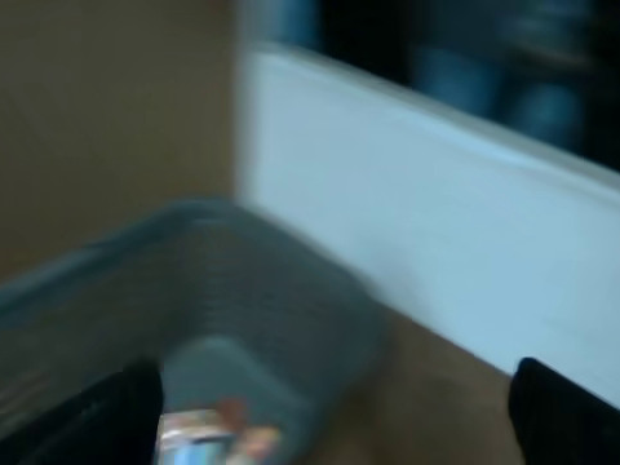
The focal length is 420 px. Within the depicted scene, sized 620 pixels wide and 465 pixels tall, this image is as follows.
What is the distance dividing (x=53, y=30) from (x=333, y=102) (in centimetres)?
38.5

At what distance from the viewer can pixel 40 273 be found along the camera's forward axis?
414mm

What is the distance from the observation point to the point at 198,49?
58.0 cm

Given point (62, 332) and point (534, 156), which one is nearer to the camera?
point (62, 332)

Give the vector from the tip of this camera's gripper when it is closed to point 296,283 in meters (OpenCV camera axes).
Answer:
(-0.020, 0.028, 0.414)

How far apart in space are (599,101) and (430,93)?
0.215 meters

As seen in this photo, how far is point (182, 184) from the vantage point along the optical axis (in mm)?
680

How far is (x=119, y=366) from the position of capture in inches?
21.33

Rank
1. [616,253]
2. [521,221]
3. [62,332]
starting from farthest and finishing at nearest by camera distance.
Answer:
[521,221] > [616,253] > [62,332]

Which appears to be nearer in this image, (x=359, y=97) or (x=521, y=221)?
(x=521, y=221)

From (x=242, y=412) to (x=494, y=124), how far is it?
526 millimetres

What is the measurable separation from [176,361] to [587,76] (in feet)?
2.160

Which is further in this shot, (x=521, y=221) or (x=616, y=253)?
(x=521, y=221)

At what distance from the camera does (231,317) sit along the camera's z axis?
63.9cm

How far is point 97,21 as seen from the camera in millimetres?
465

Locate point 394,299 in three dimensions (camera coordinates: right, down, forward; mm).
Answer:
(163, 128, 797)

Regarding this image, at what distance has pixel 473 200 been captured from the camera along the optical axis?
60.7cm

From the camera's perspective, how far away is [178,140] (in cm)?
63.0

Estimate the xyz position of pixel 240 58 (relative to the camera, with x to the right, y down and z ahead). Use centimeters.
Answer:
(-10.7, -27.0, 65.6)

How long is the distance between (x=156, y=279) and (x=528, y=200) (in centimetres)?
49.6

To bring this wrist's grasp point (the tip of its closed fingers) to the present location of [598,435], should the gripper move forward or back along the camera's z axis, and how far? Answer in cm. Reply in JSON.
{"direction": "back", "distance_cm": 3.3}

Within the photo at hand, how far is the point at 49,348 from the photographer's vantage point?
0.447m

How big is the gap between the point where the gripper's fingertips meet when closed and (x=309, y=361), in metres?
0.485

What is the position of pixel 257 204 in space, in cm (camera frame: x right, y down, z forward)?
(-10.9, -5.8, 88.9)

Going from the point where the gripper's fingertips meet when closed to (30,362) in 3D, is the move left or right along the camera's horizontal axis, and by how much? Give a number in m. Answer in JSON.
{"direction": "left", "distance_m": 0.288}

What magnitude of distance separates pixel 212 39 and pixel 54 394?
1.601ft

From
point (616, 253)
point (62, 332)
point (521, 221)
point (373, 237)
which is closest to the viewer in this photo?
point (62, 332)
